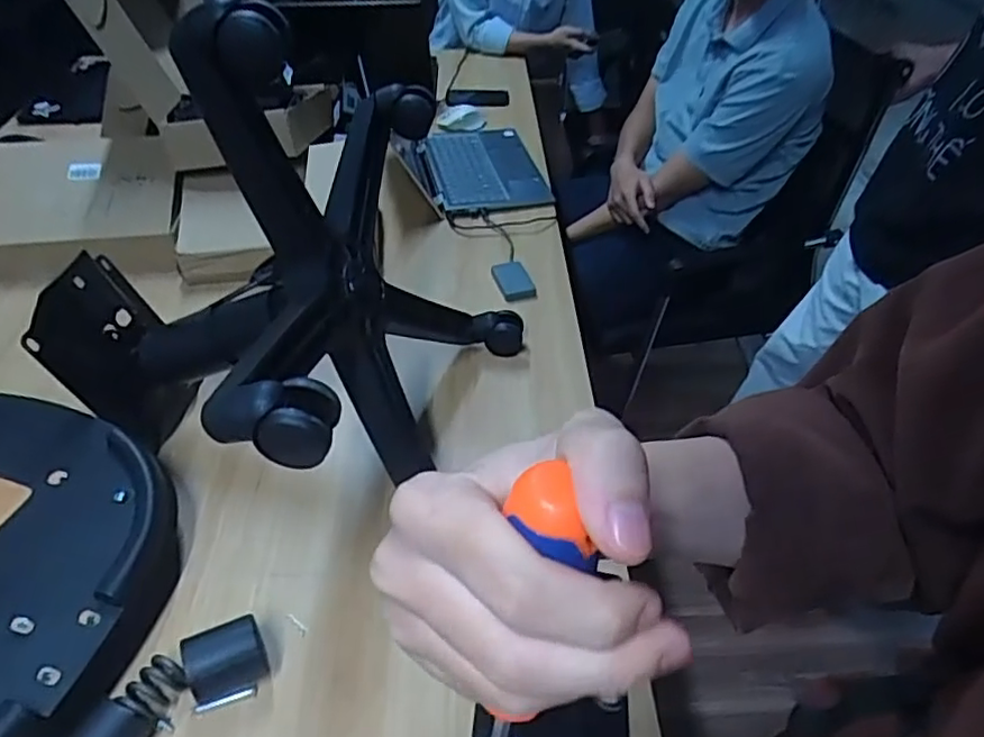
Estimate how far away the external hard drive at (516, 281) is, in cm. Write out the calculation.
Edge pixels: (503, 262), (523, 300)
True span ≈ 6.6 cm
Span in pixels = √((523 − 503)² + (300 − 262)²) = 43 px
Focal length ≈ 680 px
Distance = focal length × true span ÷ span in pixels = 680 × 6.6 ÷ 43 = 104.4 cm
